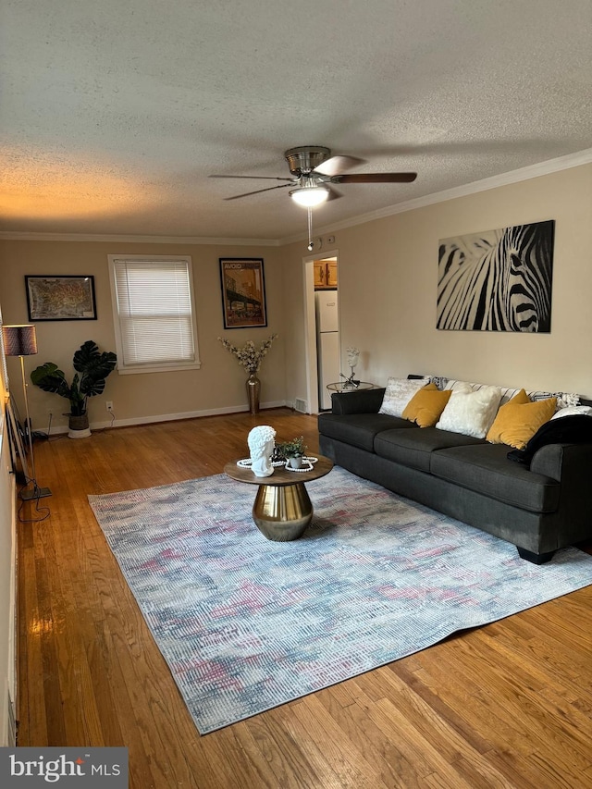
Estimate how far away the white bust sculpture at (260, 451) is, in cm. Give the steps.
Endpoints: (263, 425), (260, 477)
Real span ≈ 32.6 cm
Span in the image = √((263 - 260)² + (477 - 425)²) = 52 px
Focal length ≈ 530 px
Distance from the camera = focal length × real span / span in the image = 530 × 32.6 / 52 = 332.3 cm
